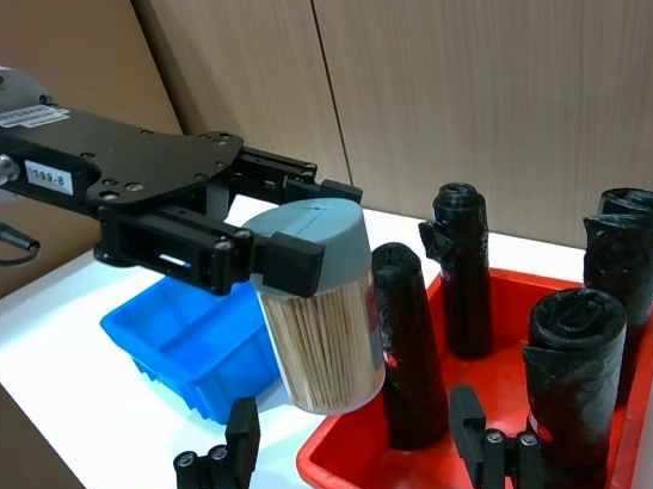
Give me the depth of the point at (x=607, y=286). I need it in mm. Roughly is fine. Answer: Seen from the camera, the point at (x=607, y=286) lies at a depth of 309 mm.
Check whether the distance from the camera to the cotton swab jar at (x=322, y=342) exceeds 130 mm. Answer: yes
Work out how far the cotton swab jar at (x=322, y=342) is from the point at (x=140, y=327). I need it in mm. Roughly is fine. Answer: Straight-line distance, the cotton swab jar at (x=322, y=342) to the point at (x=140, y=327): 392 mm.
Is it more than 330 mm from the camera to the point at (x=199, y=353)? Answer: yes
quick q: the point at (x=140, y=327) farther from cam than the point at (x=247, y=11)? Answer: no
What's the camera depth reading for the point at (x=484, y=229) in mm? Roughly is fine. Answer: In camera coordinates, the point at (x=484, y=229) has a depth of 360 mm.
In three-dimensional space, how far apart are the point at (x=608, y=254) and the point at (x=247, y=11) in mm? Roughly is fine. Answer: The distance from the point at (x=608, y=254) to the point at (x=247, y=11) is 590 mm.
